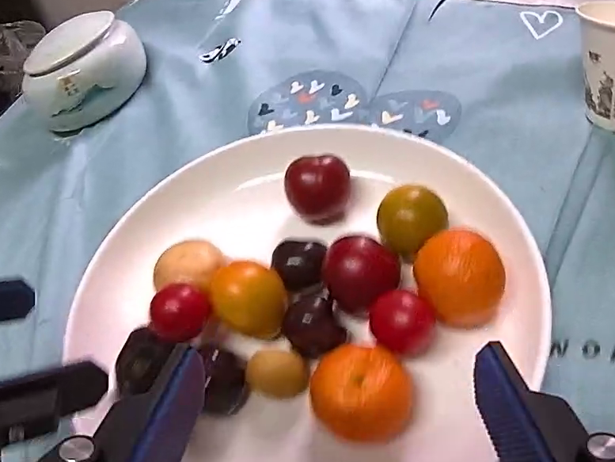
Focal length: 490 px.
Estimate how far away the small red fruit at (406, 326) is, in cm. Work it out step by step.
Real size ≈ 3.2 cm
Endpoints: (378, 298), (427, 347)
Size in the image = √((427 - 378)² + (347 - 298)²) = 69 px
Depth = focal length × real size / size in the image = 490 × 3.2 / 69 = 22.7 cm
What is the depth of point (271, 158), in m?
0.314
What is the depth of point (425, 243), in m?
0.230
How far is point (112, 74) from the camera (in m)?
0.413
